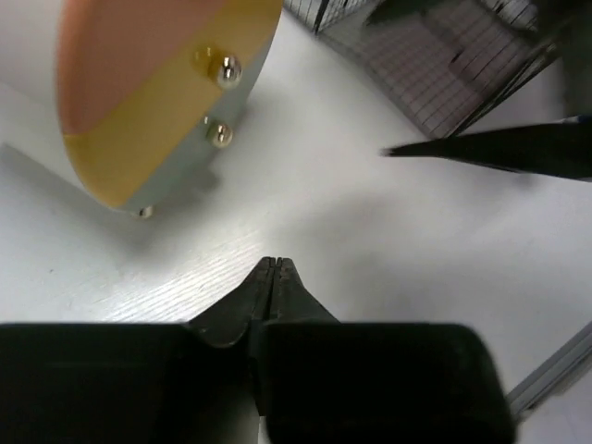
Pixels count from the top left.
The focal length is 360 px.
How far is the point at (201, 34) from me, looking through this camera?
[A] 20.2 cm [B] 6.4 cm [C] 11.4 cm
[A]
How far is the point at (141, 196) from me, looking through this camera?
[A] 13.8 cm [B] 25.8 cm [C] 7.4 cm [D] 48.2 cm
[B]
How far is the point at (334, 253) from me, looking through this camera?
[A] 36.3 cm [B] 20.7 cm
[A]
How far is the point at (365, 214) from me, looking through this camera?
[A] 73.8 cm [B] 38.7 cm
[B]
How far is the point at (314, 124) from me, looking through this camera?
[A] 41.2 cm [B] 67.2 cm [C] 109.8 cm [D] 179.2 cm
[A]
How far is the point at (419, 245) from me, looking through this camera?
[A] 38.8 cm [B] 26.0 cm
[A]
